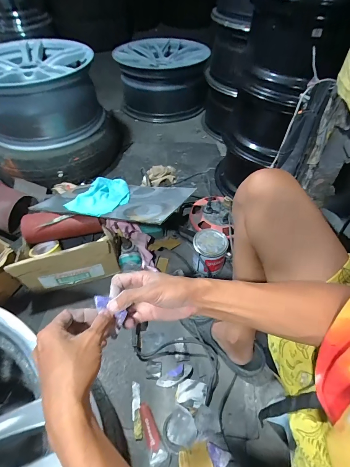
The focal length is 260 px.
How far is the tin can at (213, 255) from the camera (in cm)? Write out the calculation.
Endpoints: (209, 228), (209, 276)
Physical size ≈ 14.9 cm
Size in the image = 276 - 228 = 48 px
Distance from the camera = focal length · physical size / size in the image = 260 · 14.9 / 48 = 80.7 cm
